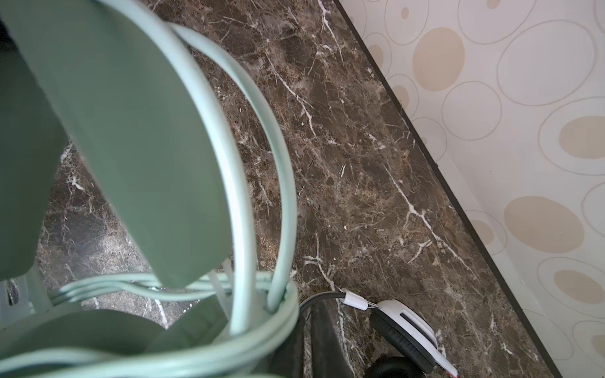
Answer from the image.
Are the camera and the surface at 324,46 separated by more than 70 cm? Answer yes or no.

no

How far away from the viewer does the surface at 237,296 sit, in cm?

~6.4 cm

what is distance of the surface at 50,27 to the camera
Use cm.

~6.0 cm

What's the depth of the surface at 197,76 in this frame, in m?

~0.062 m

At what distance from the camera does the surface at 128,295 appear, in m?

~0.331 m

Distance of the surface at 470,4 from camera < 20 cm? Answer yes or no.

no

